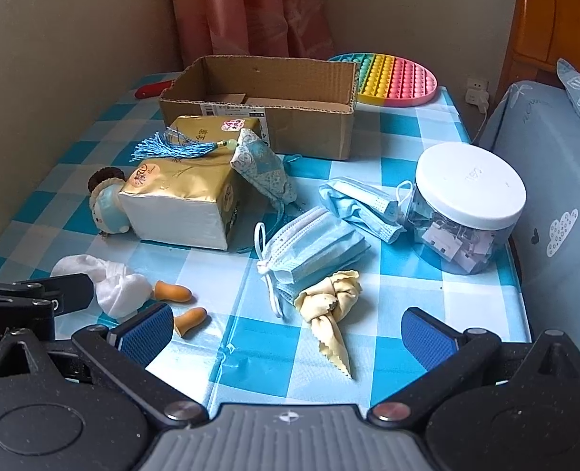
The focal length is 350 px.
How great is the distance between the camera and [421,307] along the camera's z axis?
263 millimetres

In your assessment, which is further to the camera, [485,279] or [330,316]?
[485,279]

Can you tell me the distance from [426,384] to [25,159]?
50.1 cm

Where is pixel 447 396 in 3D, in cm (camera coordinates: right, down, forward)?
(3.2, 3.3, 6.2)

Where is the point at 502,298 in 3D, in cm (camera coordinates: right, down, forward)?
(18.1, 5.5, 26.2)

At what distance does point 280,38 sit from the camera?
703 mm

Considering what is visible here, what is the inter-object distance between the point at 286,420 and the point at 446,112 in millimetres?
530

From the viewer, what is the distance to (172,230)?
29.8 cm

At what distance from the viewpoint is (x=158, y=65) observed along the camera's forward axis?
25.53 inches

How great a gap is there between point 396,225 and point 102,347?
0.853ft

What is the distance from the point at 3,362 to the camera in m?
0.062

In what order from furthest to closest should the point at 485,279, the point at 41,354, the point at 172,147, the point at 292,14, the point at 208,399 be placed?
the point at 292,14, the point at 172,147, the point at 485,279, the point at 208,399, the point at 41,354

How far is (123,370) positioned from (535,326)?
2.770 ft

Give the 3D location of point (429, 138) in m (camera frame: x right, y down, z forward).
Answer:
(0.183, -0.126, 0.427)

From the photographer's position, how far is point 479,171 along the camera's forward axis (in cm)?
26.6

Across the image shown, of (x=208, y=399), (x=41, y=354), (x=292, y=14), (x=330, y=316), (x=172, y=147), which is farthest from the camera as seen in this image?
(x=292, y=14)

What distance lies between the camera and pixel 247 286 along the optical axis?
28.3 centimetres

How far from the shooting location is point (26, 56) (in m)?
0.320

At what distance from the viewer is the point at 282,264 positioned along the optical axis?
10.30 inches

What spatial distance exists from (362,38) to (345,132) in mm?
949

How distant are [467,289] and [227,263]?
20.6 cm

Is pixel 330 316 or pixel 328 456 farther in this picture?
pixel 330 316
